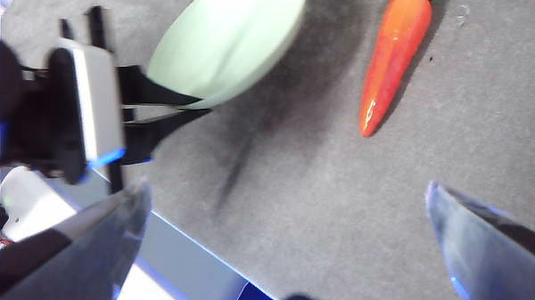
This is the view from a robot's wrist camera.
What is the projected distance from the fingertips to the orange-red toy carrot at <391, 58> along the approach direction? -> Approx. 24.1 cm
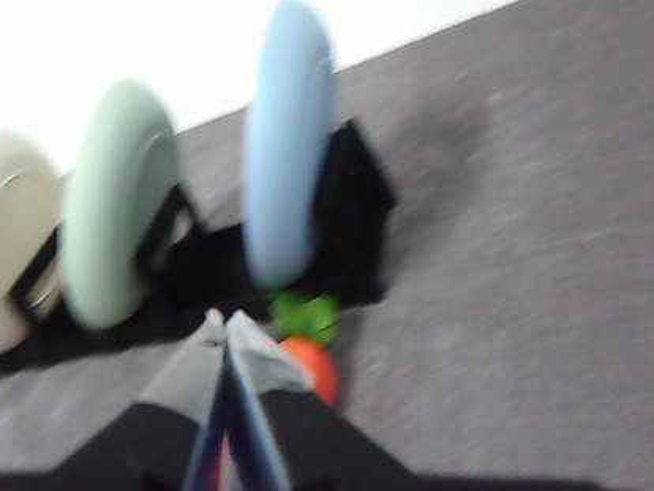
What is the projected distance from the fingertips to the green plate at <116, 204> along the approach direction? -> Approx. 34.5 cm
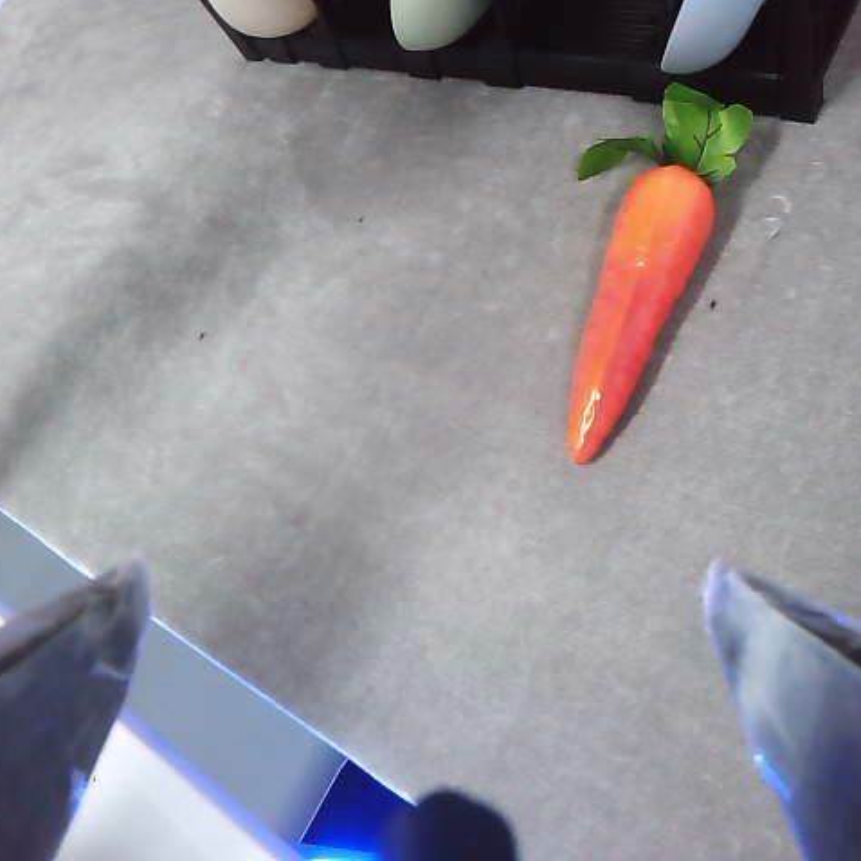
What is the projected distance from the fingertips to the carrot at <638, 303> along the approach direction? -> Approx. 24.2 cm
